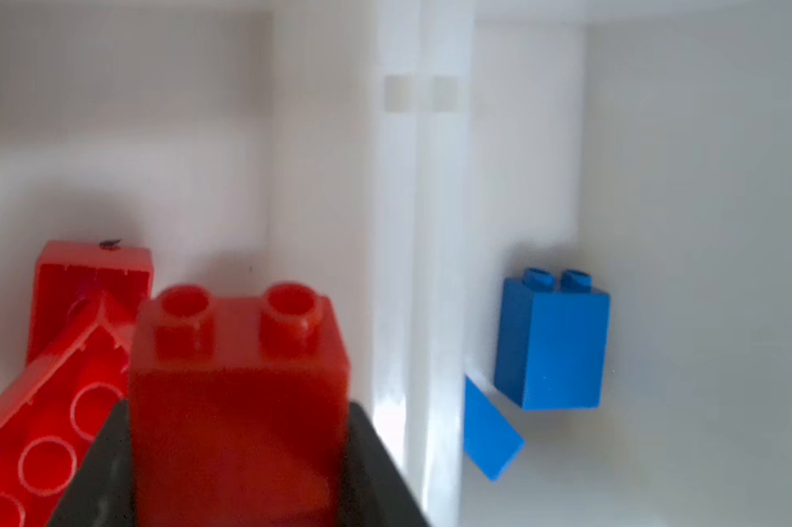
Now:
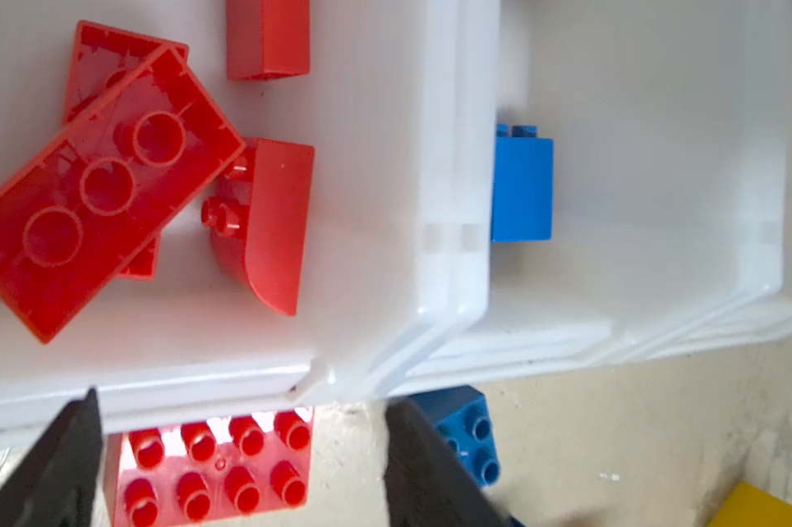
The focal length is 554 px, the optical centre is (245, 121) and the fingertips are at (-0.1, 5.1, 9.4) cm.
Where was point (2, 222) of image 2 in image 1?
out of view
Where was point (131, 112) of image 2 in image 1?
[68, 386]
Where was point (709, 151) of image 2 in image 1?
[788, 357]
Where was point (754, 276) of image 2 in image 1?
out of view
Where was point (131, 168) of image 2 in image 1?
[70, 444]
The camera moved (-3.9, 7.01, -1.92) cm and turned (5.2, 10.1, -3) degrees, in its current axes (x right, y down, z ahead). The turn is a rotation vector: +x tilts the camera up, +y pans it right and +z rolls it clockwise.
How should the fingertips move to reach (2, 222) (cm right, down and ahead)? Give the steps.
Match in image 1: out of view, so can't triangulate
Depth by eye ≈ 12.3 cm
Right of the camera = (x - centre x) × depth / focal length = (2 - 245) × 12.3 / 554 = -5.4 cm
Down from the camera = (y - centre y) × depth / focal length = (222 - 121) × 12.3 / 554 = 2.2 cm
Offset = (right, down, depth) - fingertips = (-5.4, 2.2, 12.3) - (-0.1, 5.1, 9.4) = (-5.3, -2.9, 2.9) cm
Between the fingers? no
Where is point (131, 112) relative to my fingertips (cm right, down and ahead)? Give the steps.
Match in image 1: (68, 386)
Lens distortion: small
Without the rotation = (68, 386) rotated by (-5.2, -10.1, 3) degrees = (-78, 462)
Shift in y = 462 - 112 = 350 px
Pixels from centre = 462 - 121 = 341 px
Depth = (focal length × move down - pixels from centre × move ahead) / shift = (554 × 7.01 - 341 × (-1.92)) / 350 = (3883.54 - (-654.72)) / 350 = 4538.26 / 350 = 13.0 cm
Right of the camera = (x - centre x) × depth / focal length = (131 - 245) × 13.0 / 554 = -2.7 cm
Down from the camera = (y - centre y) × depth / focal length = (112 - 121) × 13.0 / 554 = -0.2 cm
Offset = (right, down, depth) - fingertips = (-2.7, -0.2, 13.0) - (-0.1, 5.1, 9.4) = (-2.6, -5.3, 3.6) cm
Between the fingers? no
